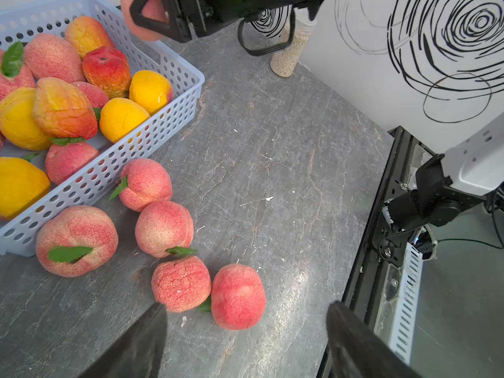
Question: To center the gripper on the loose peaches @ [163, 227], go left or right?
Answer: Left.

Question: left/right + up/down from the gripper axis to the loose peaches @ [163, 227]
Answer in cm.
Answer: Left by 9.6 centimeters, then down by 6.0 centimeters.

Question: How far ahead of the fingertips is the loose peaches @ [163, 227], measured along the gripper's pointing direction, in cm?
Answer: ~14.0 centimeters.

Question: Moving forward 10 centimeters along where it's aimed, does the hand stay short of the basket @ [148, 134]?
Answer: Yes.

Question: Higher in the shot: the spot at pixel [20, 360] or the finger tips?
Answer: The finger tips.

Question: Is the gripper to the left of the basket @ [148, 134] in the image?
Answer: No.

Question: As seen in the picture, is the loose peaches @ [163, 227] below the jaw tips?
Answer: No.

